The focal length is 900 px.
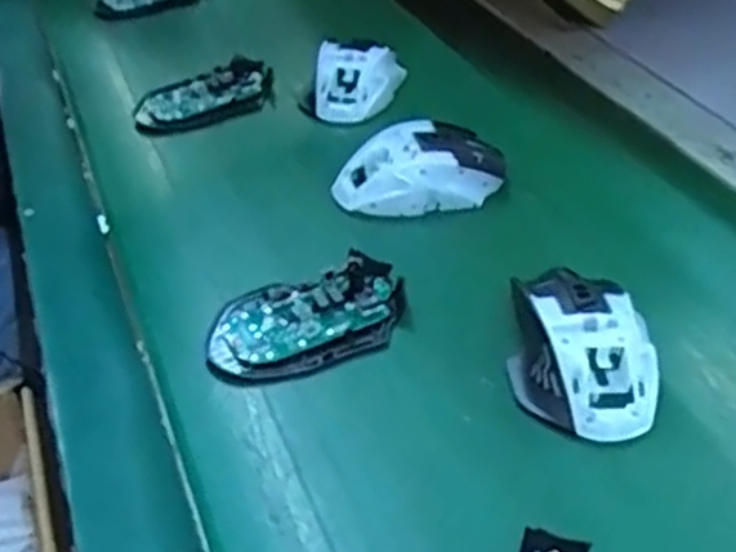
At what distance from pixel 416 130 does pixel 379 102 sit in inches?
3.97

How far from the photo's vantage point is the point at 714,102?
2.320ft

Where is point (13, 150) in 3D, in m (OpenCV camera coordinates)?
(-0.276, -0.098, 0.691)

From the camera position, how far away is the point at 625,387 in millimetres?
452

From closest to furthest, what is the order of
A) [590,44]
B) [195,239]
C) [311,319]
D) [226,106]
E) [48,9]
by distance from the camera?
[311,319] < [195,239] < [226,106] < [590,44] < [48,9]

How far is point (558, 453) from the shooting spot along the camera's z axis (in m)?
0.440

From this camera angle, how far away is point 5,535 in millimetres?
677

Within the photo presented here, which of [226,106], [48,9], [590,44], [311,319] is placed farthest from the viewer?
[48,9]

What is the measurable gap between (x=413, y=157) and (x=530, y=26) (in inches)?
11.96

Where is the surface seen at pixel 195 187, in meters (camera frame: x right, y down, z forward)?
(-0.123, -0.063, 0.637)

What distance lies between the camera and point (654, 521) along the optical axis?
1.351ft

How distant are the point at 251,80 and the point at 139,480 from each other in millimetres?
397

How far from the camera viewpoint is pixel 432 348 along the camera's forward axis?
19.48 inches

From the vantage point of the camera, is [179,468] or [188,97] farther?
[188,97]

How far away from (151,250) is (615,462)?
1.034 feet

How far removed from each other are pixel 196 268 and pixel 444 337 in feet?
0.551

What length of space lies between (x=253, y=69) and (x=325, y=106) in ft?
0.293

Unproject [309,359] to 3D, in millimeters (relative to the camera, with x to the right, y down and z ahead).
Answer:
(-32, 45, 490)

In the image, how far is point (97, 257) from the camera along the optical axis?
1.895 feet

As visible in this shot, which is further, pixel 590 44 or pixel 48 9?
pixel 48 9

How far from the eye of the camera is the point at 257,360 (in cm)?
48.6

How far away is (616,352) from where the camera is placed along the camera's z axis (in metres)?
0.458
